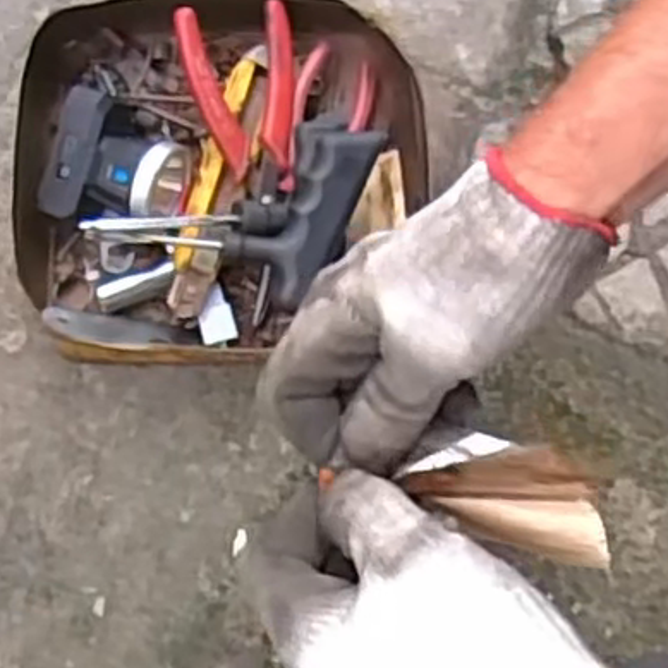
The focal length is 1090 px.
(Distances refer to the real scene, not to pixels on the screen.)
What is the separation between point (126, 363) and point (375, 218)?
6.17 inches

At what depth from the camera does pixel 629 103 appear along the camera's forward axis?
0.357 metres

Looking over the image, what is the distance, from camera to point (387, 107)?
0.612 metres

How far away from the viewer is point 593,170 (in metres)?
0.372

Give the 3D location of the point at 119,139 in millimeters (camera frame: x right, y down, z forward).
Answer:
(-111, -100, 550)

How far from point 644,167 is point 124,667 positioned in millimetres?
366

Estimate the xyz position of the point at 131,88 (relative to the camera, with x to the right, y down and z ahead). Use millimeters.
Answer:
(-114, -138, 594)

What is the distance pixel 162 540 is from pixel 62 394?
0.092m

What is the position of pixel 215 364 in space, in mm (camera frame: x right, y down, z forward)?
(-65, 16, 594)

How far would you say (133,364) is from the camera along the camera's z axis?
58.8 centimetres

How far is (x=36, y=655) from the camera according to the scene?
1.861 feet

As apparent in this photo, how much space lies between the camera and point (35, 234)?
0.552 metres

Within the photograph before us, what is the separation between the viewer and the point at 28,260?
55.5cm

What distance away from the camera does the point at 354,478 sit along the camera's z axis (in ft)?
1.307

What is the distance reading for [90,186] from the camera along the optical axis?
0.547 m

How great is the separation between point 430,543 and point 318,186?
8.74 inches

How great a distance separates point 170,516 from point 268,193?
17.7cm

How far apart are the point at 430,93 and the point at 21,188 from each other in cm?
24.5
